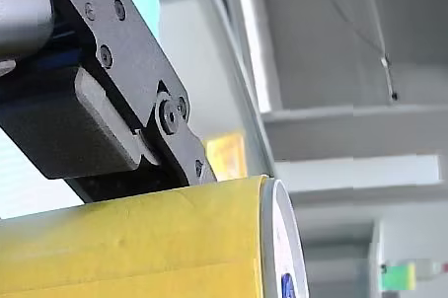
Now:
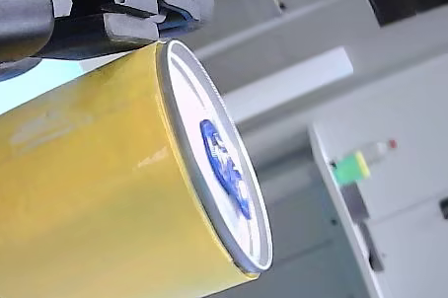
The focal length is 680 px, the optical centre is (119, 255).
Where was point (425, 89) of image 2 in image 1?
out of view
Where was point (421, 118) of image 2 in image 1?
out of view
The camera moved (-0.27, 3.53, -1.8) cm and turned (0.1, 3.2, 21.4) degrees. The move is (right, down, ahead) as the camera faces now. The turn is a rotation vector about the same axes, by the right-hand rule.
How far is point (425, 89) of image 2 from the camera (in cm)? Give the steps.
Same point in image 1: out of view, so can't triangulate
Depth ≈ 185.8 cm
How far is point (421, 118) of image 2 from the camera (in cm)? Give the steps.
Same point in image 1: out of view, so can't triangulate
Depth ≈ 188.4 cm
